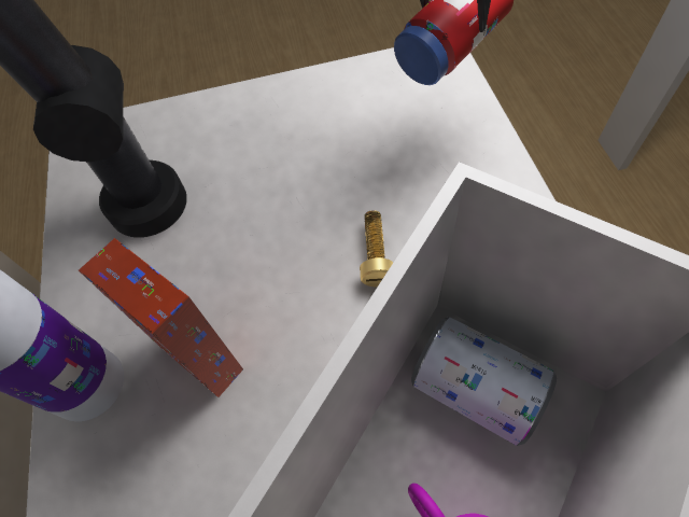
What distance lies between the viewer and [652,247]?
32.4cm

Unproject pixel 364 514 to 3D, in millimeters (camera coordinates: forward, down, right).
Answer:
(454, 226, 18)

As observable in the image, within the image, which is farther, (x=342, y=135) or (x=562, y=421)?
(x=342, y=135)

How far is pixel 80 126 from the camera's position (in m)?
0.47

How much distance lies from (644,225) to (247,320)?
1513 mm

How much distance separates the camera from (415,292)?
0.39m

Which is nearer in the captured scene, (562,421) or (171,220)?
(562,421)

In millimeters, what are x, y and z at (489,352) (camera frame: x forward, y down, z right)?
(446, 82, 126)

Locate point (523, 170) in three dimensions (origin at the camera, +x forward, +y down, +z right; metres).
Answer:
(0.636, -0.109, 0.222)

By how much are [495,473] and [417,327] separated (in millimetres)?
147

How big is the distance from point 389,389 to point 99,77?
0.41 m

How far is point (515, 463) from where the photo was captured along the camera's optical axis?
46.7 cm

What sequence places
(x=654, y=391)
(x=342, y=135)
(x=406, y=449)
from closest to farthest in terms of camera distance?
(x=654, y=391), (x=406, y=449), (x=342, y=135)

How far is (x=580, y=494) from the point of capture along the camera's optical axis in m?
0.41

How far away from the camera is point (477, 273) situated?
0.45 meters

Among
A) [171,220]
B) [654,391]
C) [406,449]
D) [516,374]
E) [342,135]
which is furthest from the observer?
[342,135]

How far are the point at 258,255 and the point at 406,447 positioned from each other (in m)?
0.27

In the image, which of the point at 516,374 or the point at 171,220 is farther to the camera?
the point at 171,220

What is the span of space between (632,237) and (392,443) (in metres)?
0.28

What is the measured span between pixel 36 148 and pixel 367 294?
1.91 meters

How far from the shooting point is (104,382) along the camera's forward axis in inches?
19.59

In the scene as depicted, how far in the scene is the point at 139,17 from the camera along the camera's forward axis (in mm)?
2340

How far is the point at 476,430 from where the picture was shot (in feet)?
1.58
